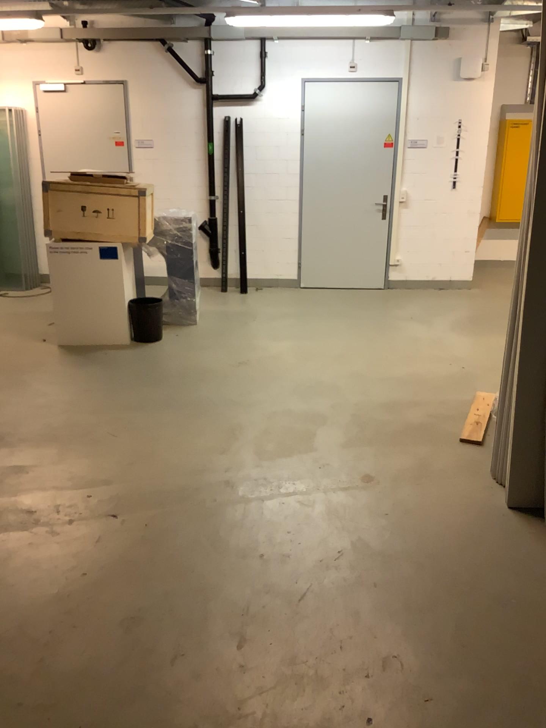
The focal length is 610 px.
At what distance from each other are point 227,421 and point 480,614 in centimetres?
195

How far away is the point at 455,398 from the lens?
416 cm

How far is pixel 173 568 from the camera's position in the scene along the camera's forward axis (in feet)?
8.05

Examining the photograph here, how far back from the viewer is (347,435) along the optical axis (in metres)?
3.60

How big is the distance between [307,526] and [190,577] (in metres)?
0.59

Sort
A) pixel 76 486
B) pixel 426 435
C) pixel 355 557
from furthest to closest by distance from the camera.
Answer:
pixel 426 435 → pixel 76 486 → pixel 355 557

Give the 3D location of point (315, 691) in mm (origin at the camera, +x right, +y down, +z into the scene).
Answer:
(137, 1047, 1902)

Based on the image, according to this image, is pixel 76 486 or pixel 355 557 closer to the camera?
pixel 355 557

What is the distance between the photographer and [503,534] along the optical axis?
2674 mm

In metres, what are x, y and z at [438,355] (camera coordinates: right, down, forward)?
(1.36, 0.00, 4.99)

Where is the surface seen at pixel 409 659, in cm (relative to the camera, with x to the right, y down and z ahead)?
(46, 101, 202)

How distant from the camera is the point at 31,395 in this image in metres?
4.16

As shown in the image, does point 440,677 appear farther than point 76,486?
No

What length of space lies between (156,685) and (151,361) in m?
3.13

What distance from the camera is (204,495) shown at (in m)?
2.98

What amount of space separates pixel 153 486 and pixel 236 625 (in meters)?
1.05

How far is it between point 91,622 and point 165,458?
3.99 feet

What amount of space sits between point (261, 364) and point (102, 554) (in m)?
2.44

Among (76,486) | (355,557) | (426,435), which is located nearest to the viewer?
(355,557)

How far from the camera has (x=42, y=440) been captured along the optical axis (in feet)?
11.5

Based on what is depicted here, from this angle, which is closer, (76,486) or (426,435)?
(76,486)

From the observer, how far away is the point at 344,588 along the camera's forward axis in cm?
234

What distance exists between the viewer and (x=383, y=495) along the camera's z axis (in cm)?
298
